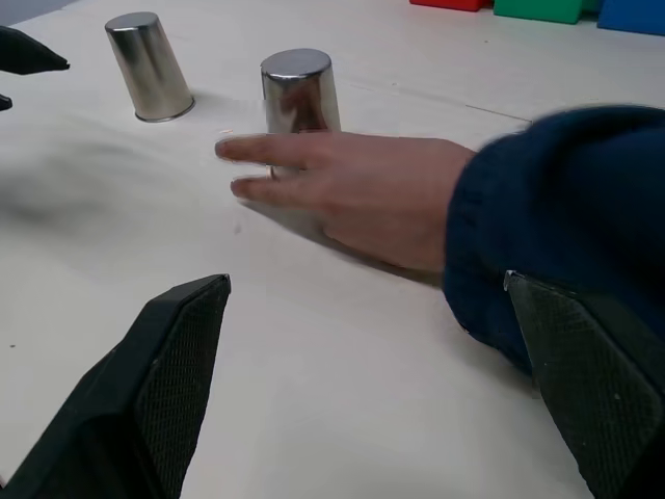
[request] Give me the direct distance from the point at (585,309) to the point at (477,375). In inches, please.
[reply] 5.1 in
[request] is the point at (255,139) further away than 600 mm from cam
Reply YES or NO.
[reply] NO
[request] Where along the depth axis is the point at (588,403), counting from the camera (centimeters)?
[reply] 7.1 cm
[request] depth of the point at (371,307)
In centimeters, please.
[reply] 22.5 cm
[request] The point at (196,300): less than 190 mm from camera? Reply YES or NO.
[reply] YES
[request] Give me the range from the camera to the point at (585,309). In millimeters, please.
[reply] 73 mm
